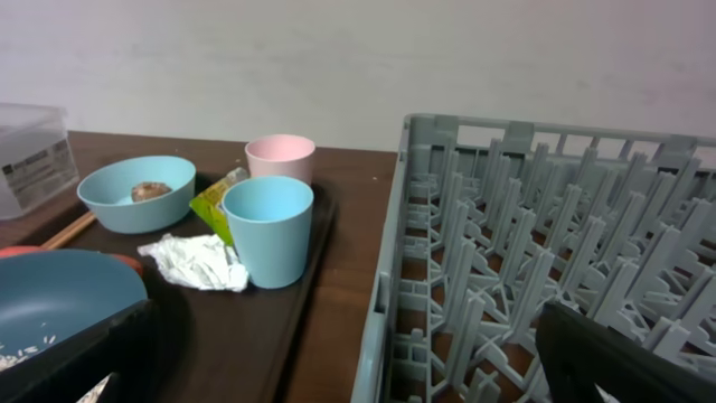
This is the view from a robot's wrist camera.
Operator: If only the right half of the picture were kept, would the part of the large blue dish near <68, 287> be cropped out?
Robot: Yes.
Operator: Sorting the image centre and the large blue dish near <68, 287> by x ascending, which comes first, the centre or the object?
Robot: The object.
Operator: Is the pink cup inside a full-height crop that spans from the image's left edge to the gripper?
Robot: Yes.
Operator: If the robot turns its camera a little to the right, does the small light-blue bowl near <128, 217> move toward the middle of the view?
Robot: No.
